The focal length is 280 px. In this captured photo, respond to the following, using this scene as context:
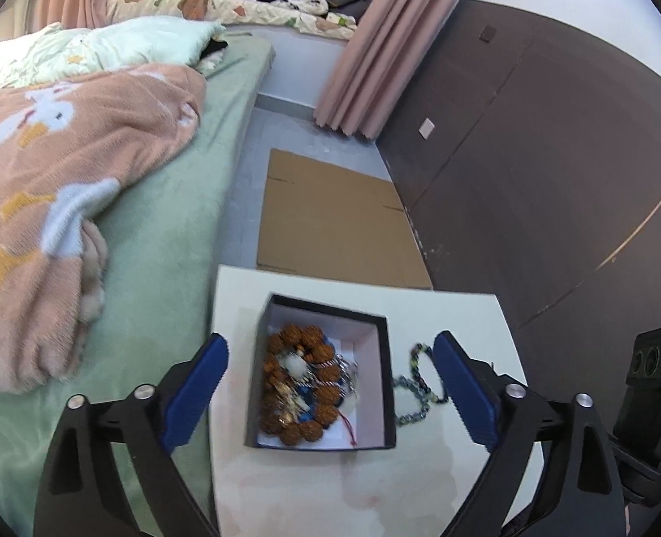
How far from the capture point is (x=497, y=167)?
82.0 centimetres

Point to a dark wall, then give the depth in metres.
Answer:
[531, 174], 0.683 metres

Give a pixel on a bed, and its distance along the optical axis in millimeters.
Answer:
[159,242], 259 millimeters

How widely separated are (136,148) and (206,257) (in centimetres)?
19.3

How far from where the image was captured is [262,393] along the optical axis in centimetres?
20.0

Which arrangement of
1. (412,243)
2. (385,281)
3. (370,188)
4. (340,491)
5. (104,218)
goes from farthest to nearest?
(370,188) → (412,243) → (385,281) → (104,218) → (340,491)

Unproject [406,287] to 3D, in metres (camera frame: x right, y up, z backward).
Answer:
(0.292, -0.075, -1.032)

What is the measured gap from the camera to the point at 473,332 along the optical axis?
0.36 metres

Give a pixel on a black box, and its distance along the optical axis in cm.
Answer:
(387, 376), 21.6 cm

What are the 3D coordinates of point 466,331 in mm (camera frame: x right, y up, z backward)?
(197, -93, -359)

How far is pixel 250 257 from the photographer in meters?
0.84

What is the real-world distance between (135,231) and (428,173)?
4.054 feet

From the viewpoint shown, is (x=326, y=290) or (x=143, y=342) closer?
(x=143, y=342)

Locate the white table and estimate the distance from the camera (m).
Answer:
(329, 492), 0.181 m

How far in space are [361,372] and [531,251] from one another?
0.74 metres

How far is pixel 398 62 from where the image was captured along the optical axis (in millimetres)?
1197

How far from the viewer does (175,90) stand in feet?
1.10

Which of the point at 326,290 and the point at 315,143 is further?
the point at 315,143

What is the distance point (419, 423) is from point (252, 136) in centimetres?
138.4

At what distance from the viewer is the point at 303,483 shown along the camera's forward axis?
180 mm

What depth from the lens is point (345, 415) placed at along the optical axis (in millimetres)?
231
